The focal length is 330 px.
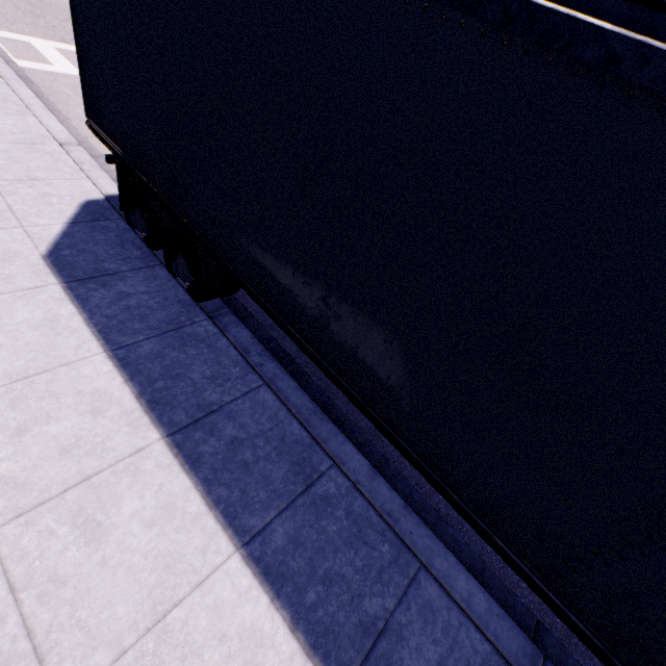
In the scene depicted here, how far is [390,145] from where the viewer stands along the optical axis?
81.4 inches

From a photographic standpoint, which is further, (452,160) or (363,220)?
(363,220)

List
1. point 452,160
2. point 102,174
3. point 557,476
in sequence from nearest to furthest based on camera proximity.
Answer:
point 452,160 → point 557,476 → point 102,174

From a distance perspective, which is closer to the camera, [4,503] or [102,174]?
[4,503]

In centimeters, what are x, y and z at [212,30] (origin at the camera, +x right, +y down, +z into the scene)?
(-98, -247, 272)

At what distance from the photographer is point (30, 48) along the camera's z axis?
9.65 m

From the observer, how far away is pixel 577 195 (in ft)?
5.12

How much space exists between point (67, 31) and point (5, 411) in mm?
15877

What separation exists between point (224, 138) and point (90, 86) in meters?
3.17

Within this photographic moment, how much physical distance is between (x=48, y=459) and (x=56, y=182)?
15.8ft

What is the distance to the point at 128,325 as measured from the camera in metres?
4.00

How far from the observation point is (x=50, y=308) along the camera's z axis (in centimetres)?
380

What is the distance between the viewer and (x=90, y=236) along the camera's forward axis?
481 centimetres

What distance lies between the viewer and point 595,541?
6.73 feet

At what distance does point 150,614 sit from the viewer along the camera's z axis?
2.39m

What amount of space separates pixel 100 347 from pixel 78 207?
2907 mm

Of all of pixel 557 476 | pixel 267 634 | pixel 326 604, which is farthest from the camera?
pixel 326 604

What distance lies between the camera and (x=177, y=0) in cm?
288

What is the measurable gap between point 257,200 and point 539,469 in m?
3.06

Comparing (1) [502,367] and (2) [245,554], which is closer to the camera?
(1) [502,367]

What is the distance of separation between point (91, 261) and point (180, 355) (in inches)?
77.7

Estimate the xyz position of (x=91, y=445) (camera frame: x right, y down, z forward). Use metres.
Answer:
(-2.18, 1.02, 3.00)

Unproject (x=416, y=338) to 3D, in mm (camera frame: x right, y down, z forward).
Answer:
(609, 42, 2420)
